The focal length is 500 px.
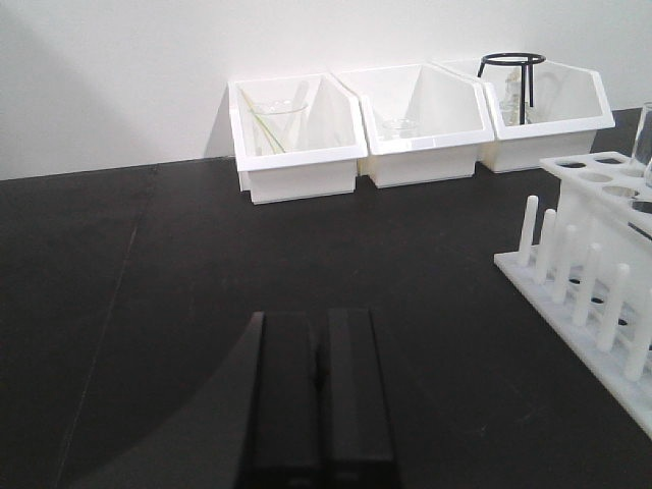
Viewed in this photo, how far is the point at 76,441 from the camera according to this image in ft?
1.06

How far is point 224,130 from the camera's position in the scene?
2.640 feet

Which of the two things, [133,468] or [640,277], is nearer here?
[133,468]

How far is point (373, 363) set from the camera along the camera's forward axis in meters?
0.09

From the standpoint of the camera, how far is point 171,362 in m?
0.39

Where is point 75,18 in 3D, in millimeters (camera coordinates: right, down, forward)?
(-331, -283, 703)

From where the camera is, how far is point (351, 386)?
0.09m

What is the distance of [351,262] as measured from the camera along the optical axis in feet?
1.63

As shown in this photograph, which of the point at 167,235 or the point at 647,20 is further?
the point at 647,20

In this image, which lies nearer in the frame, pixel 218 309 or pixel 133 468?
pixel 133 468

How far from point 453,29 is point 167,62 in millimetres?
445

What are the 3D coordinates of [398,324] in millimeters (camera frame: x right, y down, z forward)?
(68, 83, 407)

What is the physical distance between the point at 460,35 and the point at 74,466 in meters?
0.77

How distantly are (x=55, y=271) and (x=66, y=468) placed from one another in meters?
0.26

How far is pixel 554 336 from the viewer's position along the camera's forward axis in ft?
1.25

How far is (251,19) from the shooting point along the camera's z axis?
742 millimetres

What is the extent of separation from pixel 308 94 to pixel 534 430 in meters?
0.59

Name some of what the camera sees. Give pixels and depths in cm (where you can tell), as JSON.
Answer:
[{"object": "clear tube", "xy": [644, 143]}, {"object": "rack", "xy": [596, 260], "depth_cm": 35.9}]
